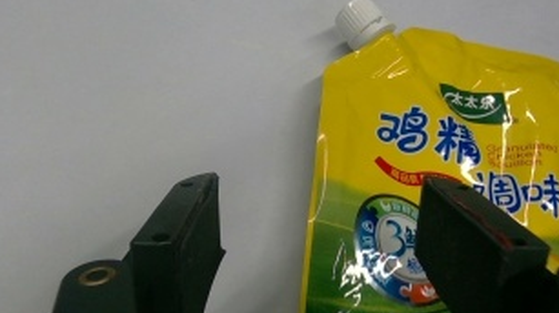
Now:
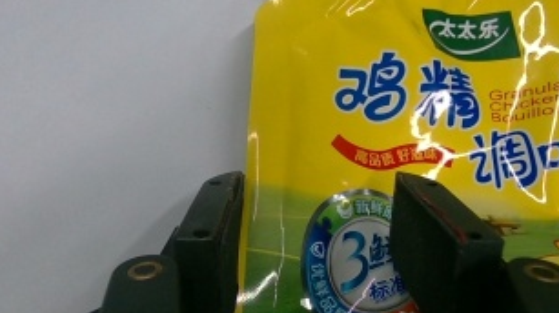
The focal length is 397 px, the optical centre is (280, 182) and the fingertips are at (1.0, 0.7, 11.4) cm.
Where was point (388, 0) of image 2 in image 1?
[417, 73]
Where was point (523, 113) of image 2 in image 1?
[511, 163]
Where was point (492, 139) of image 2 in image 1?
[489, 177]
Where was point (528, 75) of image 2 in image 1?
[515, 137]
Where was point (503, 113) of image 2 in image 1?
[496, 161]
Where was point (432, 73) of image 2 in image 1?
[446, 125]
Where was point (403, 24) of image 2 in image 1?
[427, 90]
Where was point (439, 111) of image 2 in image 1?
[451, 152]
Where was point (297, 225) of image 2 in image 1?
[351, 208]
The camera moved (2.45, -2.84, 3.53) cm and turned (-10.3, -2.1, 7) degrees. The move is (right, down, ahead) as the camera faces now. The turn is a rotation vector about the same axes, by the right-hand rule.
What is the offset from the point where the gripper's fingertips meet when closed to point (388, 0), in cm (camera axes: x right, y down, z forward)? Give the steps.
Same point in image 1: (417, 73)
Lens distortion: small
Without the rotation = (417, 73) rotated by (10.3, 2.1, -7) degrees = (424, -29)
Parallax in x = 424 - 388 = 36 px
Pixels from centre = 424 - 280 = 144 px
Depth = (focal length · move right - pixels from centre · move ahead) / parallax = (397 · 2.45 - 144 · 3.53) / 36 = (972.65 - 508.32) / 36 = 464.33 / 36 = 12.9 cm
Right of the camera = (x - centre x) · depth / focal length = (388 - 280) · 12.9 / 397 = 3.5 cm
Down from the camera = (y - centre y) · depth / focal length = (0 - 182) · 12.9 / 397 = -5.9 cm
Offset = (right, down, depth) - fingertips = (3.5, -5.9, 12.9) - (1.0, 0.7, 11.4) = (2.5, -6.6, 1.5) cm
Is that point where the fingertips would close? no
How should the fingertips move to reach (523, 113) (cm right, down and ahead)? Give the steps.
Same point in image 1: (511, 163)
Lens distortion: small
Without the rotation = (511, 163) rotated by (10.3, 2.1, -7) degrees = (530, 58)
Parallax in y = 58 - 113 = -55 px
Pixels from centre = 58 - 182 = -124 px
Depth = (focal length · move down - pixels from centre · move ahead) / parallax = (397 · (-2.84) - (-124) · 3.53) / (-55) = (-1127.48 - (-437.72)) / (-55) = -689.76 / (-55) = 12.5 cm
Right of the camera = (x - centre x) · depth / focal length = (523 - 280) · 12.5 / 397 = 7.7 cm
Down from the camera = (y - centre y) · depth / focal length = (113 - 182) · 12.5 / 397 = -2.2 cm
Offset = (right, down, depth) - fingertips = (7.7, -2.2, 12.5) - (1.0, 0.7, 11.4) = (6.7, -2.9, 1.1) cm
Is that point where the fingertips would close? no
